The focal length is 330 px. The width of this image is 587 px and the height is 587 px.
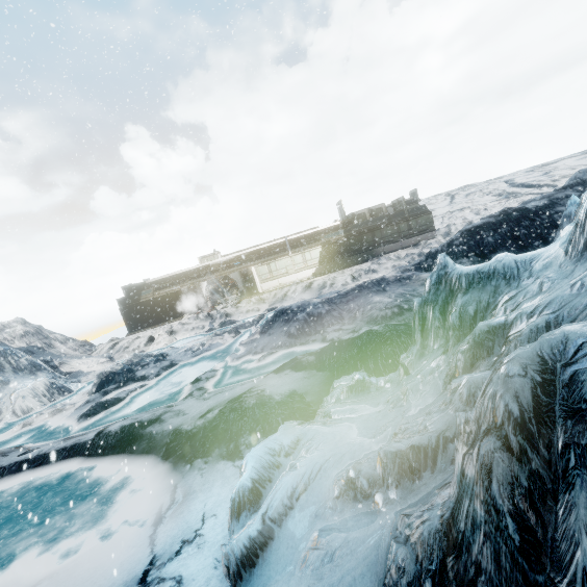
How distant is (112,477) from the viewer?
9.29 m

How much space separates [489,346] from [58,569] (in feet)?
28.8

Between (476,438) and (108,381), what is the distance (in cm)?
2005

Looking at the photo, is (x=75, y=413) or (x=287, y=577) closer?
(x=287, y=577)

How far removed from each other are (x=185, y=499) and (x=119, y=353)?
2389 centimetres

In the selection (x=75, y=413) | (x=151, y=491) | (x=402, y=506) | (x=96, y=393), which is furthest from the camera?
(x=96, y=393)

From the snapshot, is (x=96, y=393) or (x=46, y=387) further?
(x=46, y=387)

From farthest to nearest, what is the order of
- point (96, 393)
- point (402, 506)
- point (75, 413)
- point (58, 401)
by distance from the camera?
point (58, 401) → point (96, 393) → point (75, 413) → point (402, 506)

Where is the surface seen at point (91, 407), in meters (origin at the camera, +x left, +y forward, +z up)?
(9.13, 14.96, -5.17)

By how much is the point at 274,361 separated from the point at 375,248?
21496 mm

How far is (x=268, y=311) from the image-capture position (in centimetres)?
2743

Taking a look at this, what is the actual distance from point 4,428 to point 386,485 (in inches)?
857

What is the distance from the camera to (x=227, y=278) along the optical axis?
41715 mm

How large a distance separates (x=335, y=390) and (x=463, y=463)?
605 cm

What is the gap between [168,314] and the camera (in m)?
33.7

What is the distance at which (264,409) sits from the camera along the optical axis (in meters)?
8.93

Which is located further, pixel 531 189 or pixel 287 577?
pixel 531 189

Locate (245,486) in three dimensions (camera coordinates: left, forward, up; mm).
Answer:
(868, 5880, -3486)

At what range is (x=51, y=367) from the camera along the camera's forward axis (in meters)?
25.1

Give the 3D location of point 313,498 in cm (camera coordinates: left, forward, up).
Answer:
(-33, 516, -325)

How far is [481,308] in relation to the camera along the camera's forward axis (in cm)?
521

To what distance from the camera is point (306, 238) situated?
35.0 metres

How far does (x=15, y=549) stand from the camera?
25.0 feet
